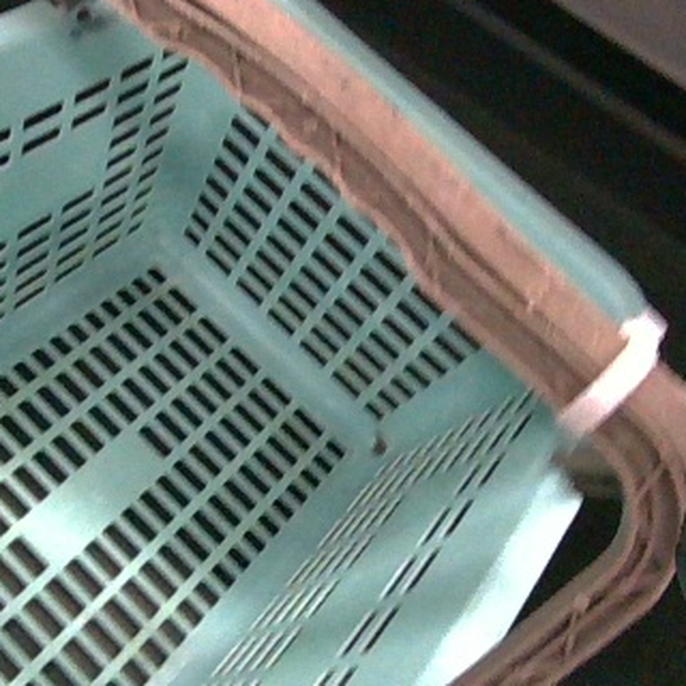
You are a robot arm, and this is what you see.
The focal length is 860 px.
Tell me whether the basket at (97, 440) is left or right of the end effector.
Left
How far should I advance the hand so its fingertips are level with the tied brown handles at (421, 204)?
Roughly 114 mm
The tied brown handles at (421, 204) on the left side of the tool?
Nope
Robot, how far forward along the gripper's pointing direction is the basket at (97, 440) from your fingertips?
Roughly 303 mm
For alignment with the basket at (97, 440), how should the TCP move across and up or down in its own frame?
Left: 92 mm, down: 228 mm
